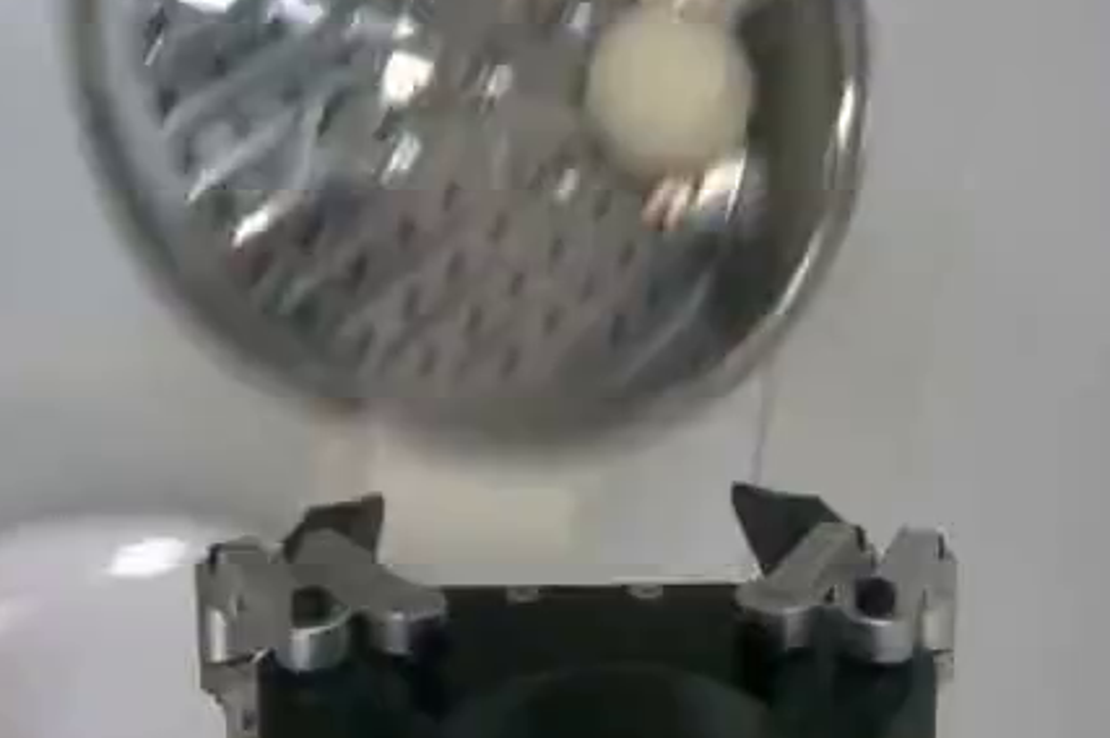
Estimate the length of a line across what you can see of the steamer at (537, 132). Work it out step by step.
True size ≈ 28.6 cm
Edge pixels: (89, 132), (859, 132)
Size in pixels = 859 − 89 = 770 px
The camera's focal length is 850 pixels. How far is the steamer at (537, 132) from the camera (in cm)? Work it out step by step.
Distance = focal length × true size / size in pixels = 850 × 28.6 / 770 = 31.6 cm
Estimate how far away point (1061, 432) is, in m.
0.593
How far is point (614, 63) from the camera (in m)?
0.357
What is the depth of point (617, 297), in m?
0.377
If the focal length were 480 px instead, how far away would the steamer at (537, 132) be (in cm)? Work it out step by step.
Distance = focal length × true size / size in pixels = 480 × 28.6 / 770 = 17.8 cm
